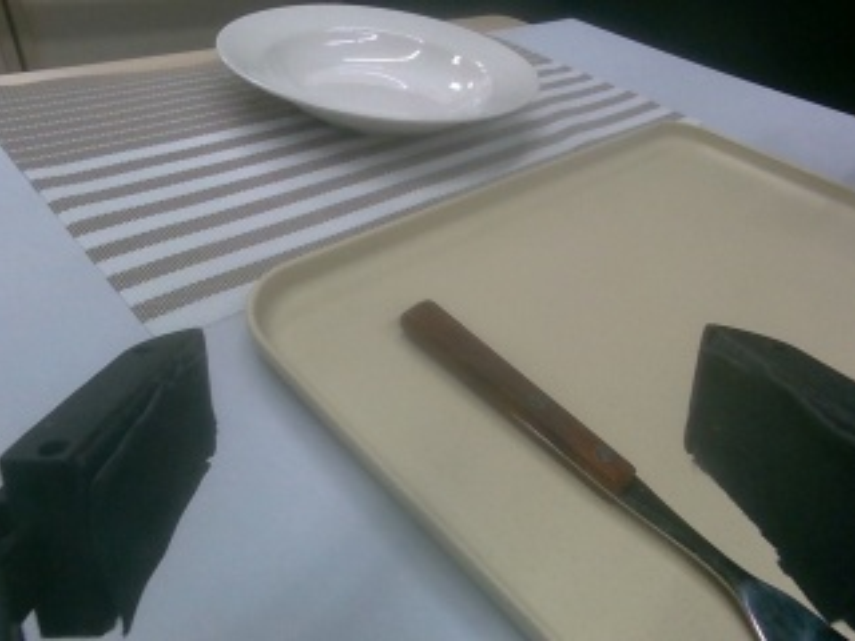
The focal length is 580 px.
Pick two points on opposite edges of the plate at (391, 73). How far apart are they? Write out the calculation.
Real size ~ 20.2 cm
Edge pixels: (221, 51), (537, 90)
Apparent size = sqrt((537 - 221)**2 + (90 - 51)**2) = 318 px
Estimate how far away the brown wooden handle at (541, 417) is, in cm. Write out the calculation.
Real size ~ 9.8 cm
Edge pixels: (410, 310), (625, 486)
Apparent size = sqrt((625 - 410)**2 + (486 - 310)**2) = 278 px
Distance from the camera = focal length * real size / apparent size = 580 * 9.8 / 278 = 20.4 cm
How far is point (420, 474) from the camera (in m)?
0.185
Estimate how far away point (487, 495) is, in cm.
18.3
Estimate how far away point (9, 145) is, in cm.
31.0
